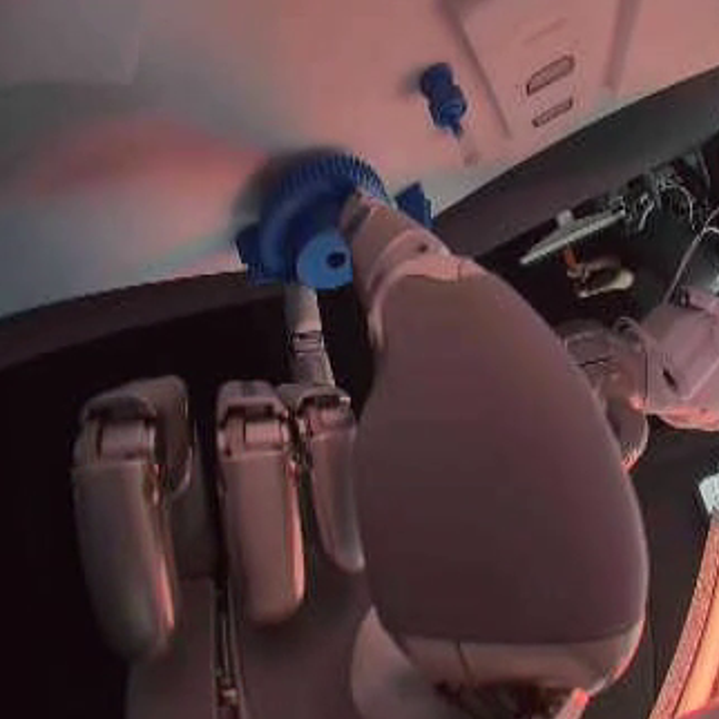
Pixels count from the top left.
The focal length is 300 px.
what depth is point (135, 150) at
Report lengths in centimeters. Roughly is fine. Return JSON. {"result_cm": 7}
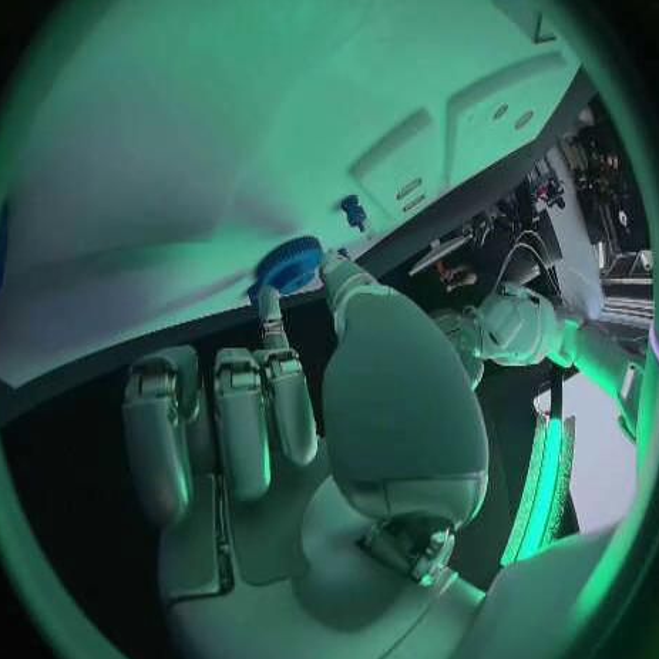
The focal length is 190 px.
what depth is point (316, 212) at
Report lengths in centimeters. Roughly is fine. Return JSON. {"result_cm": 12}
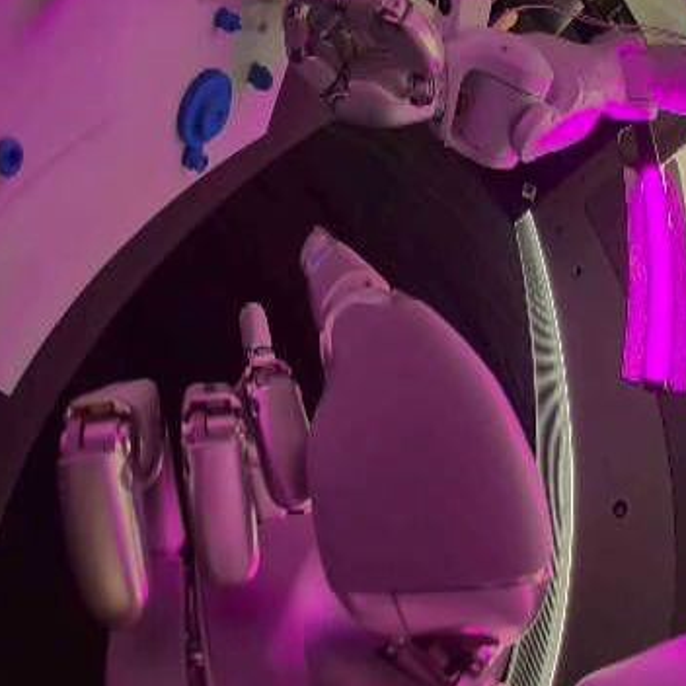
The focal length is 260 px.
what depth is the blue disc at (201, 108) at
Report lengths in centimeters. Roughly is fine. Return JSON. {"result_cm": 17}
